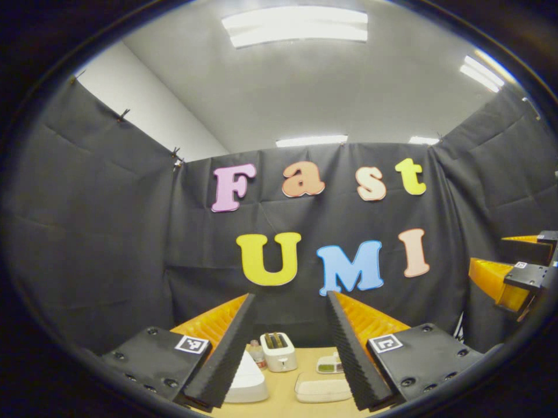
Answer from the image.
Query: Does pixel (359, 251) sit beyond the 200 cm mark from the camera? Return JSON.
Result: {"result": false}
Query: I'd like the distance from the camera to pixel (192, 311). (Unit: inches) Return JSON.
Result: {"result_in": 36.9}
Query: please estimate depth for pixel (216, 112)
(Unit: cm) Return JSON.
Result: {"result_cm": 248.5}
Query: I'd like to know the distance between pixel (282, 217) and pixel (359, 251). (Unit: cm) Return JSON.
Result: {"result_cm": 47.2}
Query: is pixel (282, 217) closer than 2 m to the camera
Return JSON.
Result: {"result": true}
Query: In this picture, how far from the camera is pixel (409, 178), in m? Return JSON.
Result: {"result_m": 0.861}
